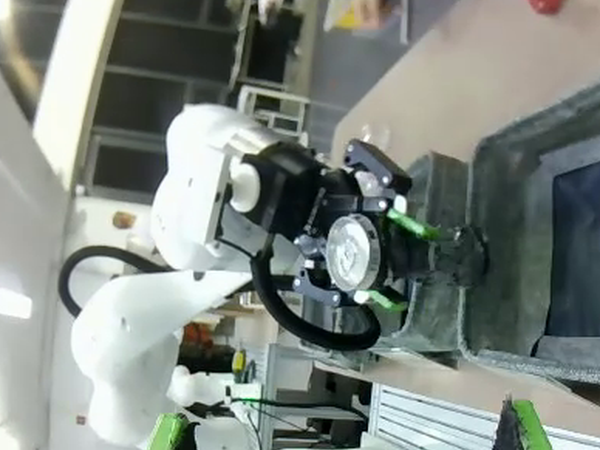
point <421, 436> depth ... 987 millimetres
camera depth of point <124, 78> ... 6197 millimetres
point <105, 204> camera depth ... 5976 millimetres
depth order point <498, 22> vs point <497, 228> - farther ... point <498, 22>
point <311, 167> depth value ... 477 millimetres
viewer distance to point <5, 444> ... 3740 millimetres
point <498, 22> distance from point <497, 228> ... 317 millimetres
